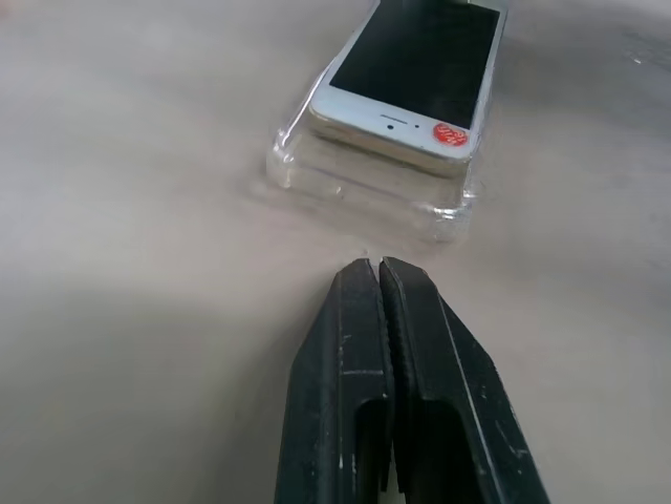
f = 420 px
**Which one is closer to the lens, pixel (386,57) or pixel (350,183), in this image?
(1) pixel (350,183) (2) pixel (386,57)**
1

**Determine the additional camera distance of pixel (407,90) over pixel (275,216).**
2.0cm

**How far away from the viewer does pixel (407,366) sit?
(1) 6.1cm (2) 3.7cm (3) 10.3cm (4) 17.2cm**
1

